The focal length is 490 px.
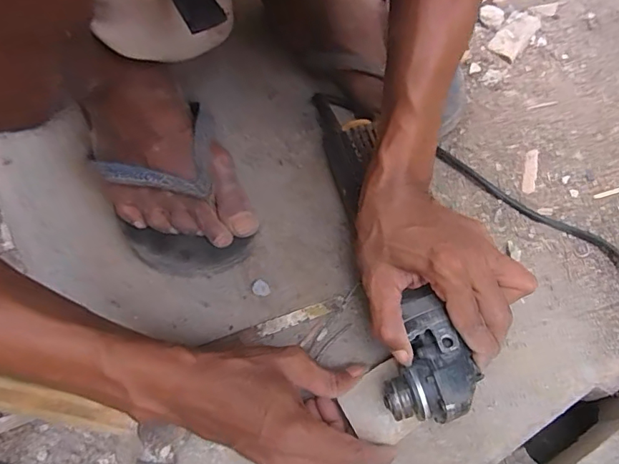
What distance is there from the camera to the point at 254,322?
42.6 centimetres

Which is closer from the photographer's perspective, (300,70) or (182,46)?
(182,46)

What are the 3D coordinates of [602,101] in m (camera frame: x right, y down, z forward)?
(0.284, -0.128, 0.444)

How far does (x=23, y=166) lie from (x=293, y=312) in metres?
0.310

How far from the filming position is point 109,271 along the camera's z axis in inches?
18.49

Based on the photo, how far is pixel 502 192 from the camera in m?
0.423

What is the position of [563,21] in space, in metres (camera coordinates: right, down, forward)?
(0.262, -0.217, 0.487)

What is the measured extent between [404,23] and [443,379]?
22.9 centimetres

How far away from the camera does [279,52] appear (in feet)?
1.755

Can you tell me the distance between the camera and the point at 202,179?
0.451m

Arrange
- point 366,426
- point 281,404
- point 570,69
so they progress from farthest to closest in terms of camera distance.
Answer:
point 570,69 > point 366,426 > point 281,404

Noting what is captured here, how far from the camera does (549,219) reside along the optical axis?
1.335 ft

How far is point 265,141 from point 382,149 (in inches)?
7.77

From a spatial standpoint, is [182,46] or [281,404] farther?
[182,46]

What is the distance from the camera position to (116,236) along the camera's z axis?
48.5cm

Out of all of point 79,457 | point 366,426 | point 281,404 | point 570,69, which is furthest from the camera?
point 570,69

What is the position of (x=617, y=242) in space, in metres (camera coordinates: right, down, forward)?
(0.267, 0.007, 0.383)

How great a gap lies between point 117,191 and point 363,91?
23.1cm

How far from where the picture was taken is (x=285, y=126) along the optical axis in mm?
508

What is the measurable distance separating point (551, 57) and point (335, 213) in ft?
0.893

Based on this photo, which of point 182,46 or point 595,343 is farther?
point 182,46

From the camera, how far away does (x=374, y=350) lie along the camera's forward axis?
1.298 ft

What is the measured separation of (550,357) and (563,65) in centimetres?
29.7
